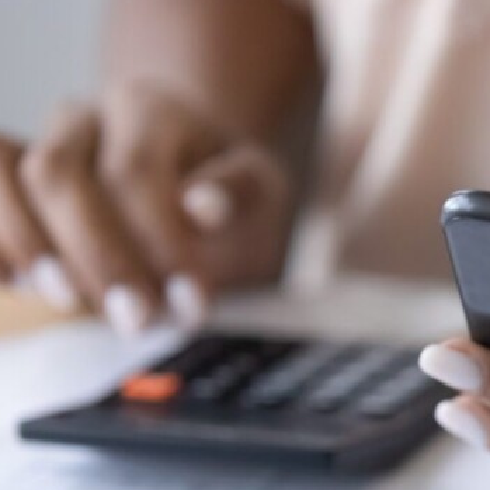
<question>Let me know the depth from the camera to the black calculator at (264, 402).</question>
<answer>67.8 cm.</answer>
